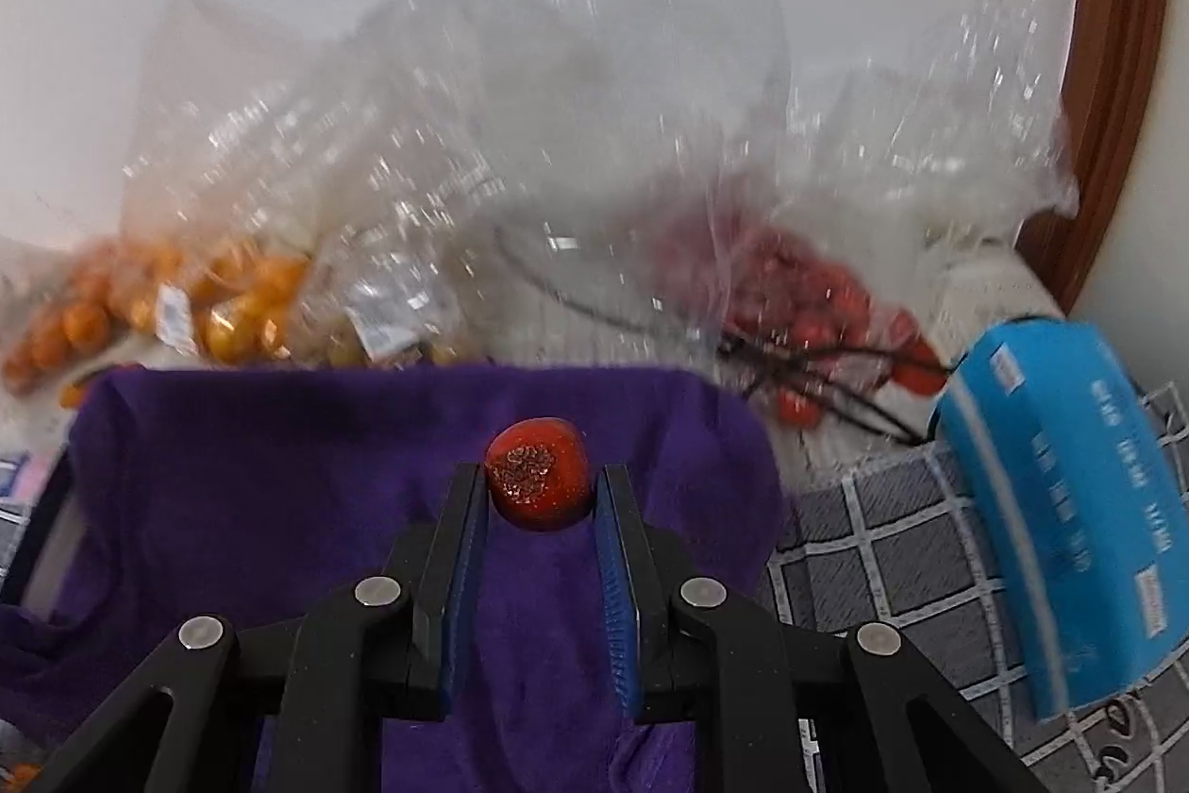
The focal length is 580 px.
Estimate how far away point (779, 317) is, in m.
0.256
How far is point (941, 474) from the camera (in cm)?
19.4
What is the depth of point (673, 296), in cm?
24.0
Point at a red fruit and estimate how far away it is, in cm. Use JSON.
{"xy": [537, 460], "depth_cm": 11.4}
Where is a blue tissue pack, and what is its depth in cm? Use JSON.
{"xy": [1025, 413], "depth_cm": 15.5}
